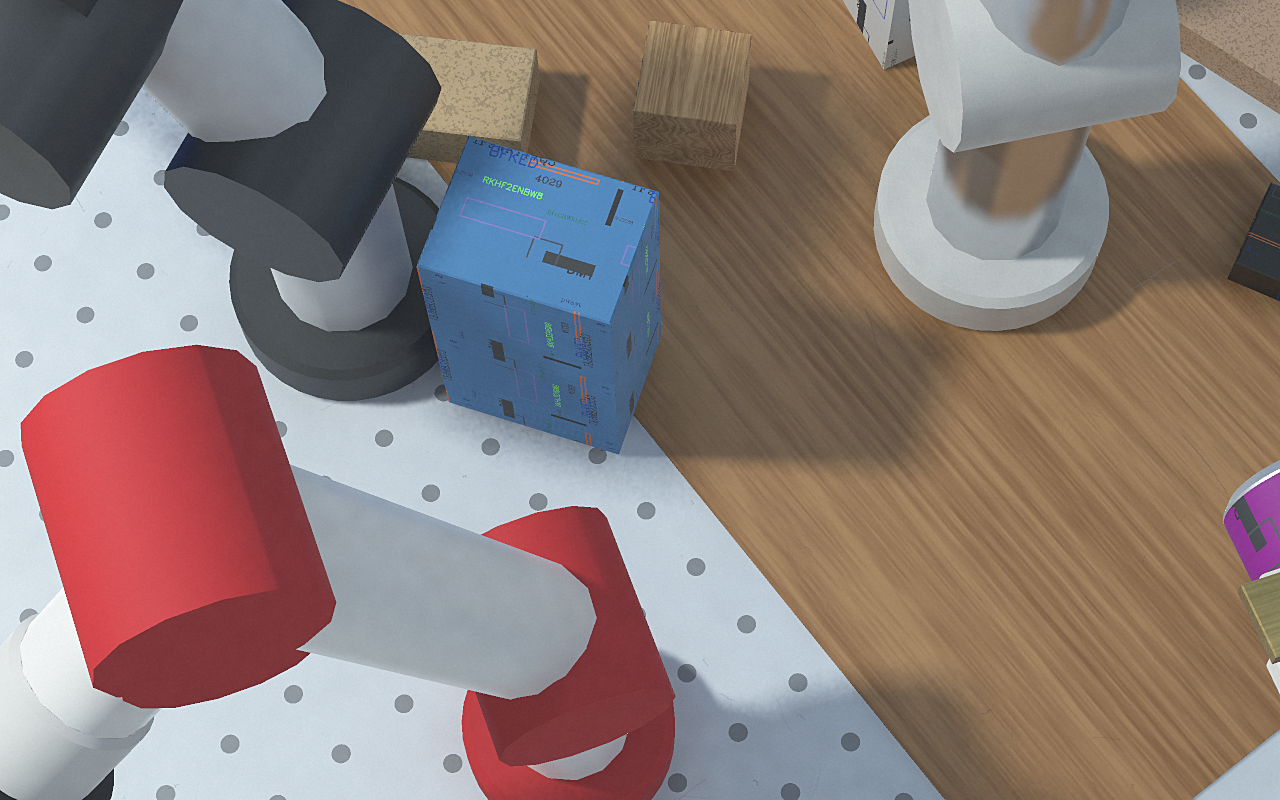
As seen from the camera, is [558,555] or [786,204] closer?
[558,555]

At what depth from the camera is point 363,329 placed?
46.20 inches

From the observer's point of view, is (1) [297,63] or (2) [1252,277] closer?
(1) [297,63]

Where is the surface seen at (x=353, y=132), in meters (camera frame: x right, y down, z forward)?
(-0.119, -0.111, 1.022)

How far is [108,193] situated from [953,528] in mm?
454

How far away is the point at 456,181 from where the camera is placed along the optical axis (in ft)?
3.472

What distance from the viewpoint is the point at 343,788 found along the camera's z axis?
44.45 inches

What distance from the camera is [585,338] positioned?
1.058 metres

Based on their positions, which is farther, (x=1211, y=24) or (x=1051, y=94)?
(x=1211, y=24)

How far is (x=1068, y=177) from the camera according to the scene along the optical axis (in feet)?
3.689

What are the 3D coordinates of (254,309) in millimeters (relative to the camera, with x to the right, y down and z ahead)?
(-185, -43, 1178)

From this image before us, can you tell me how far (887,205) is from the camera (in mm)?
1192

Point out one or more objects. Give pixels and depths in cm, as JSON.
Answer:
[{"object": "cube", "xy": [691, 95], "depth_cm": 119.7}]

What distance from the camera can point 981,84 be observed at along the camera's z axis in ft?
3.288

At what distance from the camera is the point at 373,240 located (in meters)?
1.103

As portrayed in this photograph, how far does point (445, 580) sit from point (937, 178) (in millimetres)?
421

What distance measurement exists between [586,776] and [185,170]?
1.047 feet

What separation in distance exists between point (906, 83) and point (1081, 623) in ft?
0.966
